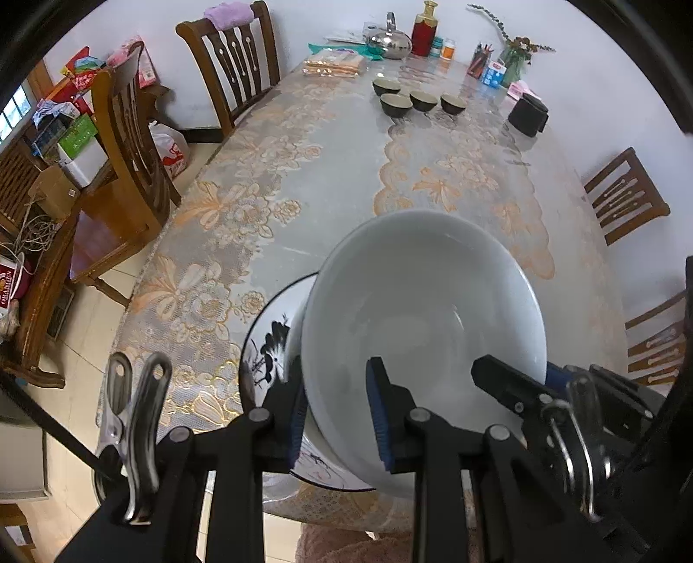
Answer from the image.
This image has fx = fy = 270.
How far does the surface at 312,391 lie from the point of view of this shot? (in inches) Answer in JSON.
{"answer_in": 3.4}
Is the separation between the surface at 131,306 and the camera under 20 in? Answer in JSON.
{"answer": true}
Length of the straight line joining the surface at 393,254 and the surface at 228,264? (in inches) Answer in JSON.
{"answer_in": 8.0}
Tell me the distance from the viewpoint to the surface at 209,130. (in inches) Answer in JSON.
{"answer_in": 50.7}
Can you tell me which is farther away, the surface at 168,207 or the surface at 303,216? Answer in JSON.
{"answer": "surface at 168,207"}
